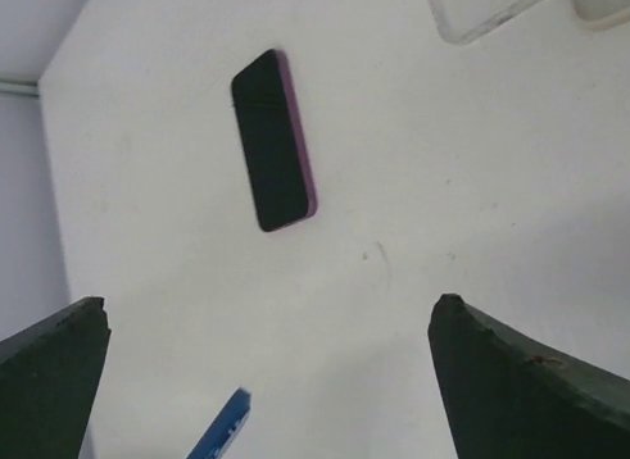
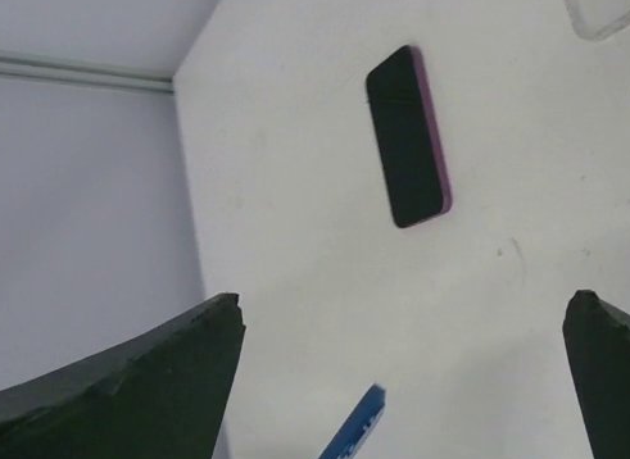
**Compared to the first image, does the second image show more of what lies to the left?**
yes

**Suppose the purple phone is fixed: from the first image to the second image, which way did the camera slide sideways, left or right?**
left

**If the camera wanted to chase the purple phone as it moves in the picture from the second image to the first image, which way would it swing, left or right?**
left

